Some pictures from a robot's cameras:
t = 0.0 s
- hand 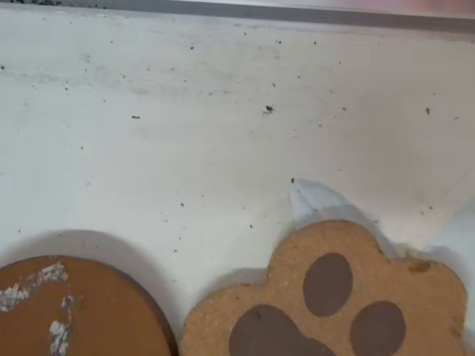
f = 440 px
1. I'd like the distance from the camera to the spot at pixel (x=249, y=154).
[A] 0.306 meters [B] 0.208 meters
[B]
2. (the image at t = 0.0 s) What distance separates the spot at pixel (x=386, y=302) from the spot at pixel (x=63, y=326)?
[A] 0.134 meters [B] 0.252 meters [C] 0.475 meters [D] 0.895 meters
[A]
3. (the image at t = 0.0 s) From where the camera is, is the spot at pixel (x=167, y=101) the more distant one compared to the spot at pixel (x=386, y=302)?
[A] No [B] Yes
[B]
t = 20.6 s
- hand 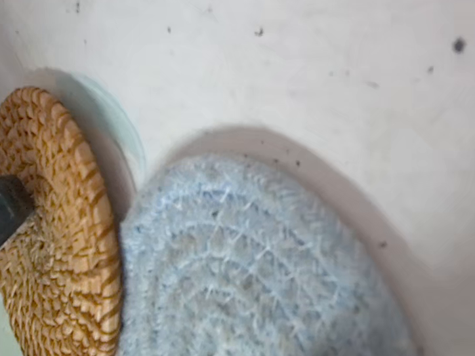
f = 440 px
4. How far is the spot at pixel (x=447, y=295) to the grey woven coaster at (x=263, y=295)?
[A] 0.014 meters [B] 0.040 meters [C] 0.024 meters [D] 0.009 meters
[B]
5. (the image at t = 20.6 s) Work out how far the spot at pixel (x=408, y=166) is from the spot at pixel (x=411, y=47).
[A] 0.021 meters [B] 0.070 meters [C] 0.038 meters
[A]
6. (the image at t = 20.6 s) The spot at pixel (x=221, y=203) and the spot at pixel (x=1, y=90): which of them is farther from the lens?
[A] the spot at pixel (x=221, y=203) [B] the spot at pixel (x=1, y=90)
[B]
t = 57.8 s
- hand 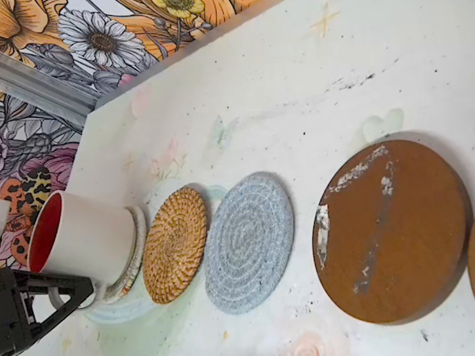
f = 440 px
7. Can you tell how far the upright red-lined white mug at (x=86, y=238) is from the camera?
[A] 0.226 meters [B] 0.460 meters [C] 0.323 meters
[B]
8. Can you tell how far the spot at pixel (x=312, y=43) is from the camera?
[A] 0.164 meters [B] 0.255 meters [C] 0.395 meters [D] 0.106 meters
[C]
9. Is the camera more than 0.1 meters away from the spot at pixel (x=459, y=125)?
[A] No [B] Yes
[B]
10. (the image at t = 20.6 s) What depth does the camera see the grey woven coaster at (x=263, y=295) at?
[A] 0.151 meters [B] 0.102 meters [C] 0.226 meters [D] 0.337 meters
[B]
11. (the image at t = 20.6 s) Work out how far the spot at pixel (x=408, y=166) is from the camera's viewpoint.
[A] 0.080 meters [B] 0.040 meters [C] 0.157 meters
[A]
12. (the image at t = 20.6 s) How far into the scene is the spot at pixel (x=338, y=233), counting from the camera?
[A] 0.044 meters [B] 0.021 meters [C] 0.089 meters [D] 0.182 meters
[C]
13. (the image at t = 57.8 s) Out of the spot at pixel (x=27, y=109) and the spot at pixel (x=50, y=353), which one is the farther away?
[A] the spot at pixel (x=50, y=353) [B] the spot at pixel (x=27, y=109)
[B]
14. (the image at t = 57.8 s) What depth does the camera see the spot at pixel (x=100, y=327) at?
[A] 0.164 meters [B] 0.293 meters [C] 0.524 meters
[C]
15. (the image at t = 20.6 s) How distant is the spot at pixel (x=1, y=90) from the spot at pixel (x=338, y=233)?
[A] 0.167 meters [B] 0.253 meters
[A]
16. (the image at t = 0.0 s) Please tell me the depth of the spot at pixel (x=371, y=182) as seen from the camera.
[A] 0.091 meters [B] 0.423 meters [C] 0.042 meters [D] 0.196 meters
[D]
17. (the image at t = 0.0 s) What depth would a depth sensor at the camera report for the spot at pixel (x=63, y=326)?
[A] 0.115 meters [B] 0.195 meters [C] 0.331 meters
[B]
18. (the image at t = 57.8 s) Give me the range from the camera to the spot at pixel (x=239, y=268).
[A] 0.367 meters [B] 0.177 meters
[A]
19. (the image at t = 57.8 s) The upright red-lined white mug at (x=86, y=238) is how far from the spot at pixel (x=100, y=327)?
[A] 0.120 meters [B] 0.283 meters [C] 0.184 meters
[A]
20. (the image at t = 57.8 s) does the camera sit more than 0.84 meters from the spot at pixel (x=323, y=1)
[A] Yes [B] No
[B]
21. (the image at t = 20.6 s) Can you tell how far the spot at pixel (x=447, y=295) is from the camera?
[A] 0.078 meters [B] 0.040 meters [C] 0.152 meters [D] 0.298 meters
[A]
